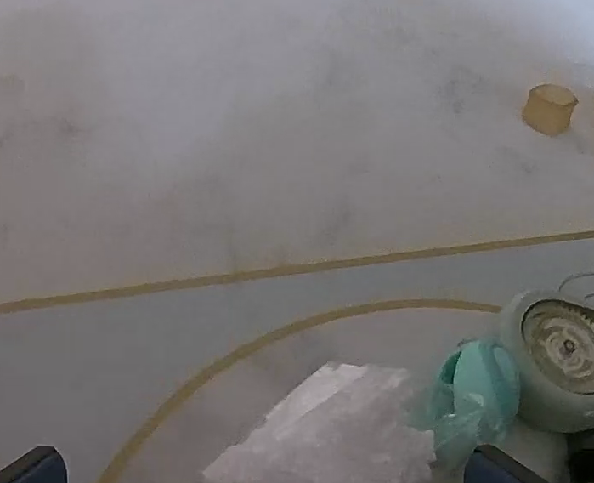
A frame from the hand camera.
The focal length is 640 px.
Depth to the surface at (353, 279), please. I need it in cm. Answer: Around 22.1 cm.
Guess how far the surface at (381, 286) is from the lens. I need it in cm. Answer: 22.1 cm or so.
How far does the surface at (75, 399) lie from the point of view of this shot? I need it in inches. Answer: Close to 6.8 in.
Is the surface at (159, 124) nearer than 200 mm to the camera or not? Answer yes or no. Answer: no
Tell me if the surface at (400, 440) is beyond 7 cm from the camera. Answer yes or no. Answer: yes
